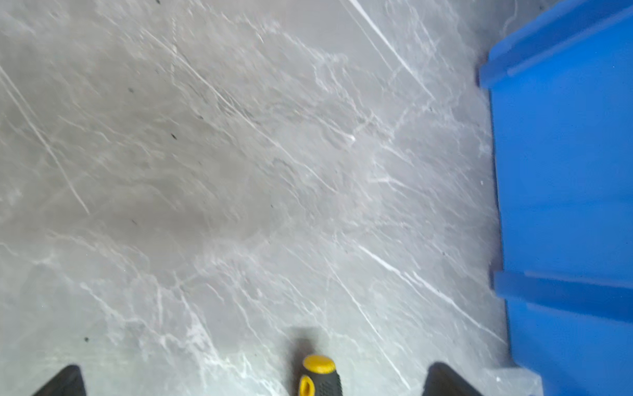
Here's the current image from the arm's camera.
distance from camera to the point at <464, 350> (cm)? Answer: approx. 25.1cm
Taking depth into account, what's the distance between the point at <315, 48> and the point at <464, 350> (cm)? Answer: approx. 21.2cm
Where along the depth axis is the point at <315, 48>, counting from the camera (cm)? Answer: approx. 23.7cm
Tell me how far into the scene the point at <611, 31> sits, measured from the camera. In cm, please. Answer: approx. 19.9cm
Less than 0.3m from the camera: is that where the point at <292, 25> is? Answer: yes
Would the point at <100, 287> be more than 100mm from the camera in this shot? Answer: yes
